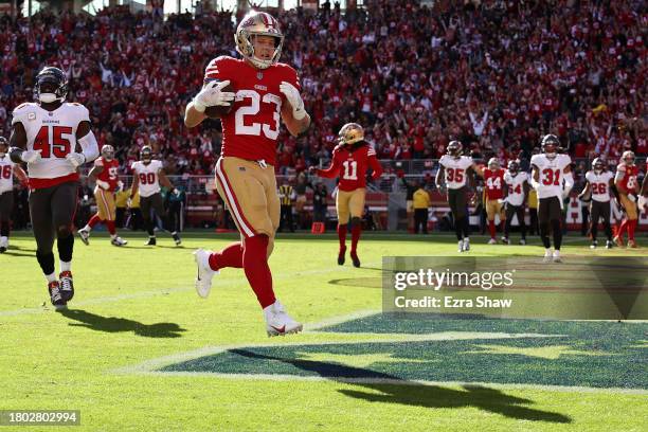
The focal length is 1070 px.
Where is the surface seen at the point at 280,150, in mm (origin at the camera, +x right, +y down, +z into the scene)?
(-1385, -2052, 33656)

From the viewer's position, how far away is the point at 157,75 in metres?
37.9

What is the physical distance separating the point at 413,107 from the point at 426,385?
27.8 metres

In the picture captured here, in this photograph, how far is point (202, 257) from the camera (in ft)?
26.4

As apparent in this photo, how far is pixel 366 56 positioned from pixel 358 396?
103 feet

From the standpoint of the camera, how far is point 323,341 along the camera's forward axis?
285 inches

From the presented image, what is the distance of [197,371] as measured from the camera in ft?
19.6

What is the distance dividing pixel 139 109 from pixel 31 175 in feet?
89.5

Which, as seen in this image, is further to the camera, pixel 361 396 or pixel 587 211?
pixel 587 211

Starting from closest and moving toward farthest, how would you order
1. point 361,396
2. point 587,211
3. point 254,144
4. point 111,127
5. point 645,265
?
1. point 361,396
2. point 254,144
3. point 645,265
4. point 587,211
5. point 111,127

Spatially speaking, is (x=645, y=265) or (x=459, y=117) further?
(x=459, y=117)

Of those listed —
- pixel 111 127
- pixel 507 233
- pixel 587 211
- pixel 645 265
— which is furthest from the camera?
pixel 111 127

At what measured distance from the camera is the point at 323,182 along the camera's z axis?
105 feet

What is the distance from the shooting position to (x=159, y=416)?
475 cm

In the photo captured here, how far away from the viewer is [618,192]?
22.7m

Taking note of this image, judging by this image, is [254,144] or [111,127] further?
[111,127]

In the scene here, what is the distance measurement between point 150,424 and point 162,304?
533 centimetres

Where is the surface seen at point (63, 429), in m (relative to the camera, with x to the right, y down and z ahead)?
(-1.10, 0.90, 4.49)

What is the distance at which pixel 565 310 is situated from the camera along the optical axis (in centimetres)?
925

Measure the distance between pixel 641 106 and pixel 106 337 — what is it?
25.4 metres

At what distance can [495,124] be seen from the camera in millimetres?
31172

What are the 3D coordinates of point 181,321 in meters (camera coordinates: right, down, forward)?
(-1.13, 0.83, 8.45)

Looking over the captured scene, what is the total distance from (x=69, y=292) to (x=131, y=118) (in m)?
27.0
